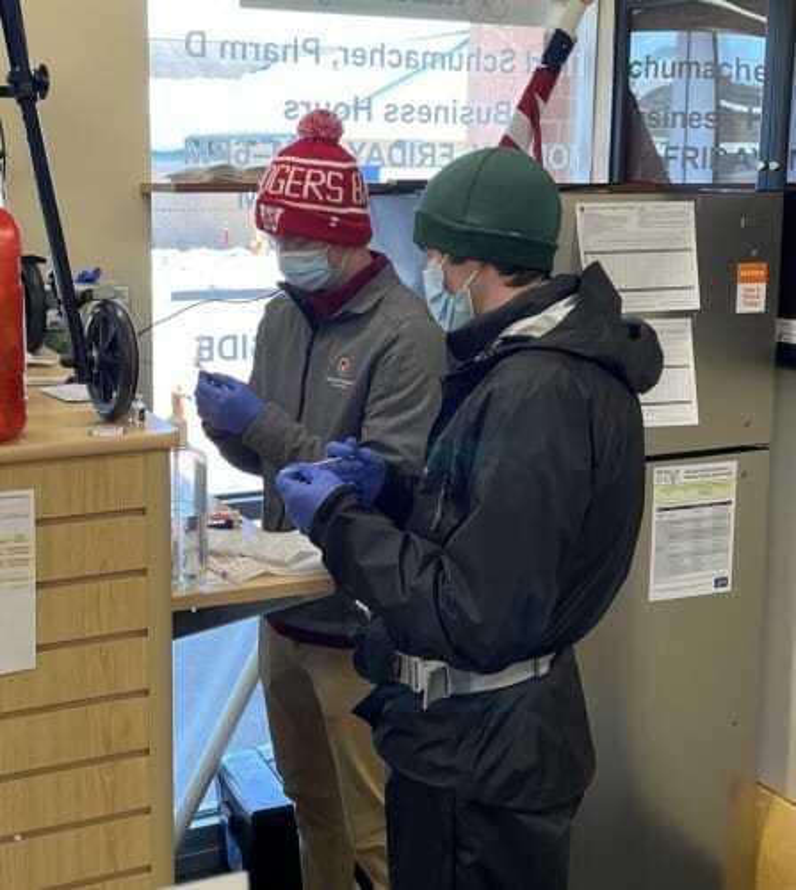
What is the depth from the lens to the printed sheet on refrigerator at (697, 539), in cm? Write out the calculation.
Edges: (695, 461), (689, 597)
True span across the line of sight ≈ 28.5 cm
Span in pixels = √((695 − 689)² + (597 − 461)²) = 136 px
Focal length ≈ 1290 px
Distance = focal length × true span / span in pixels = 1290 × 28.5 / 136 = 270.3 cm
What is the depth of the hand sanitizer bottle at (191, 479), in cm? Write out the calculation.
Edges: (186, 394), (184, 592)
True span across the line of sight ≈ 28.7 cm
Span in pixels = √((186 − 184)² + (592 − 394)²) = 198 px
Distance = focal length × true span / span in pixels = 1290 × 28.7 / 198 = 187.0 cm
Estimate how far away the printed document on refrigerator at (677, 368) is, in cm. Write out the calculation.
Edges: (664, 317), (671, 427)
True span across the line of sight ≈ 22.4 cm
Span in pixels = √((671 − 664)² + (427 − 317)²) = 110 px
Distance = focal length × true span / span in pixels = 1290 × 22.4 / 110 = 262.7 cm
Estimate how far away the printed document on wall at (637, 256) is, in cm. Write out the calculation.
Edges: (578, 255), (697, 255)
True span across the line of sight ≈ 23.6 cm
Span in pixels = 697 − 578 = 119 px
Distance = focal length × true span / span in pixels = 1290 × 23.6 / 119 = 255.8 cm
